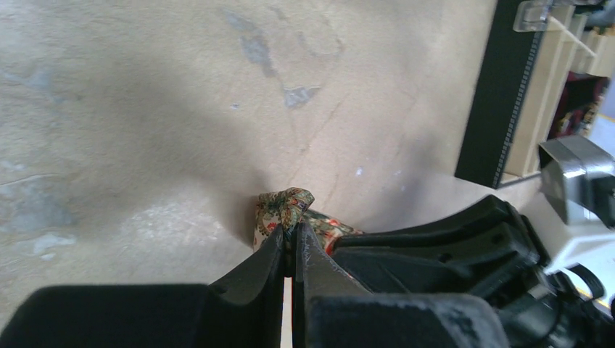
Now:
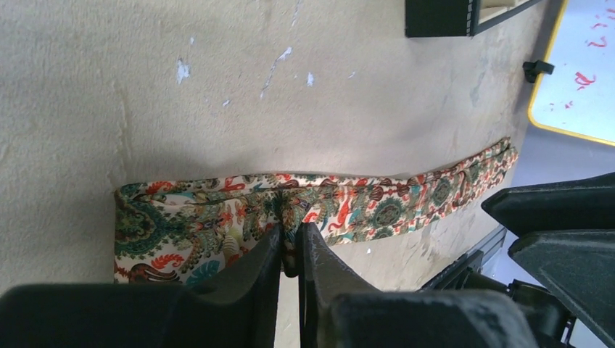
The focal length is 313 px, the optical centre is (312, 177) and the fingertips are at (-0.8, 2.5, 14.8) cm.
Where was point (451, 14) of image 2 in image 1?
[485, 172]
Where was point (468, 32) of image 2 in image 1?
[493, 186]
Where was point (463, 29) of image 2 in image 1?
[491, 183]
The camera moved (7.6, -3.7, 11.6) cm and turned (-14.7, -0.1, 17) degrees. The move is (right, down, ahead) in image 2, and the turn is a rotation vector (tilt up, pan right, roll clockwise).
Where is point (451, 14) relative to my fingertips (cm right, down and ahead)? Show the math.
In image 1: (485, 172)
Lens distortion: small, but the point shifts too little to triangulate reliably
Depth ~ 19.6 cm
Right of the camera = (x - centre x) * depth / focal length = (451 - 312) * 19.6 / 313 = 8.7 cm
Down from the camera = (y - centre y) * depth / focal length = (14 - 177) * 19.6 / 313 = -10.2 cm
Offset = (right, down, depth) - fingertips = (8.7, -10.2, 19.6) - (-0.8, 2.5, 14.8) = (9.5, -12.7, 4.8) cm
Between the fingers? no
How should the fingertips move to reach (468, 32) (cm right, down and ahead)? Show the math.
In image 1: (493, 186)
Lens distortion: small, but the point shifts too little to triangulate reliably
Depth ~ 19.4 cm
Right of the camera ~ 9.8 cm
Down from the camera ~ -9.1 cm
Offset = (right, down, depth) - fingertips = (9.8, -9.1, 19.4) - (-0.8, 2.5, 14.8) = (10.6, -11.6, 4.6) cm
Between the fingers? no
